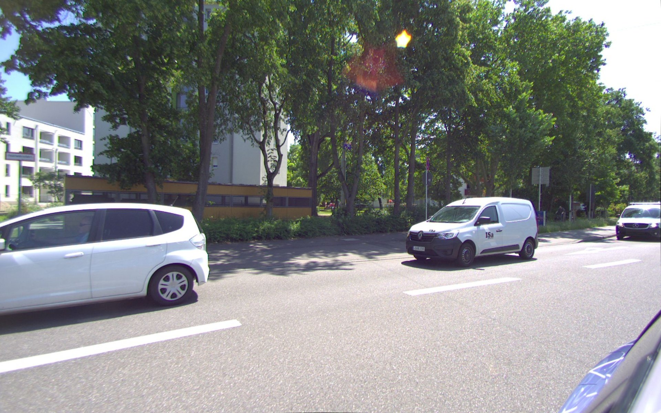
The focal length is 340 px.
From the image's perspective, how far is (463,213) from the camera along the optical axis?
1082cm

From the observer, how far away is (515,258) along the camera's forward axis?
990 cm

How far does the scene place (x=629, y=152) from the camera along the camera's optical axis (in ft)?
134

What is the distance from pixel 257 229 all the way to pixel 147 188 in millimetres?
3988

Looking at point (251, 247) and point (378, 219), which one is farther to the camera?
point (378, 219)

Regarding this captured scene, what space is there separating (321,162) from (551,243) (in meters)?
23.4

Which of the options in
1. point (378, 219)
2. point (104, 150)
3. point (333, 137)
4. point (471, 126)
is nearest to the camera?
point (104, 150)

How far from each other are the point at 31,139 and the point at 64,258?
213 feet

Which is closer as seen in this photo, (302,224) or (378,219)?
(302,224)

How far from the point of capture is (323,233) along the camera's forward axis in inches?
589

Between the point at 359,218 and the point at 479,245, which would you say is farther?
the point at 359,218

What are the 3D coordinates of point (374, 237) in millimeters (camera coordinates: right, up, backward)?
(2086, -1444, -14683)

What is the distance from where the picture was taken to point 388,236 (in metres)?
15.0

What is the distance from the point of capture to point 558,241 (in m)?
15.0

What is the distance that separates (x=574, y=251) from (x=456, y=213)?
4.57m

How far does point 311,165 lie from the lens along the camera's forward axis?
3403 cm

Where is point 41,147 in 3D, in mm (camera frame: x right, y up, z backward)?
(-45311, 8448, -54507)

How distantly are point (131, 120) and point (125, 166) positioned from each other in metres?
1.57

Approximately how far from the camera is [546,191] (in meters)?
31.8

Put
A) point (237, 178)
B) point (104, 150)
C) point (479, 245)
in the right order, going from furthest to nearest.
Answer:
point (237, 178), point (104, 150), point (479, 245)

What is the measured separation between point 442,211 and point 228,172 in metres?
31.4

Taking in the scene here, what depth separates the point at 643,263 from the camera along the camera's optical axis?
939cm

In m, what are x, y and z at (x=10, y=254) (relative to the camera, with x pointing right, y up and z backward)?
(-3.84, -0.61, -4.15)
